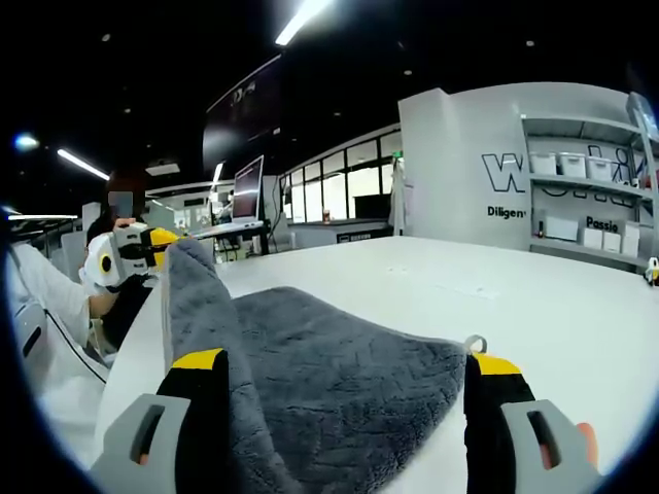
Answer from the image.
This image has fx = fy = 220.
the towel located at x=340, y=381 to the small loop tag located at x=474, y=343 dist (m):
0.16
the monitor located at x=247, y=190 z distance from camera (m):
0.78
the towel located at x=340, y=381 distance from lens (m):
0.16
